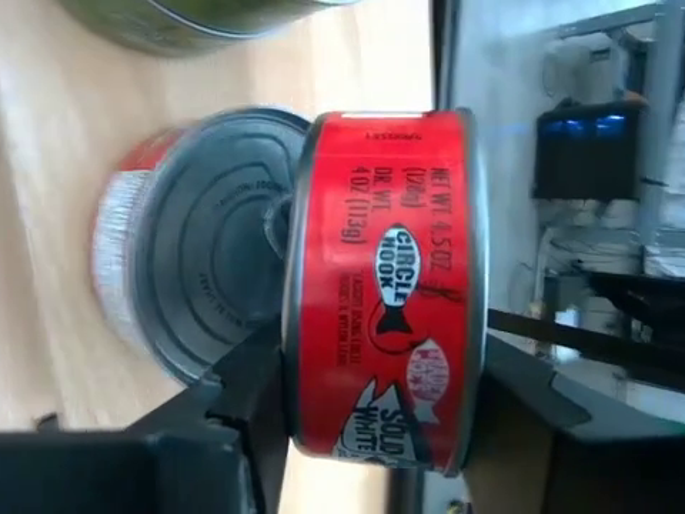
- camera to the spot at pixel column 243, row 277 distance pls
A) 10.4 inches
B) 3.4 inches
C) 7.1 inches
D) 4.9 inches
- D) 4.9 inches
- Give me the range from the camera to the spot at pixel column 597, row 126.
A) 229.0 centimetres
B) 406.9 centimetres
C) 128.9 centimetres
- A) 229.0 centimetres
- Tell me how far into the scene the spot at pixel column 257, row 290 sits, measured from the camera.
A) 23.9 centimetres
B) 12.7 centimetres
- B) 12.7 centimetres
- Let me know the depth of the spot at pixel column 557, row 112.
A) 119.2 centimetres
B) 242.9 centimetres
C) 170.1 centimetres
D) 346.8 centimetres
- B) 242.9 centimetres
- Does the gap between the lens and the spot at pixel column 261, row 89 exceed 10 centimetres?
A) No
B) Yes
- B) Yes
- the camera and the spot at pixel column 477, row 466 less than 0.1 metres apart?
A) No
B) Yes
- B) Yes
